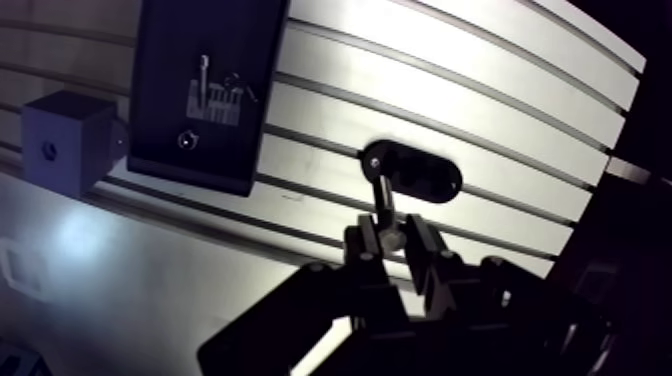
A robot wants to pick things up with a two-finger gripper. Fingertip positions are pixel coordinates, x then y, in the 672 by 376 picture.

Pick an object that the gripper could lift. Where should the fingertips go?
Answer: [[187, 81], [220, 83]]

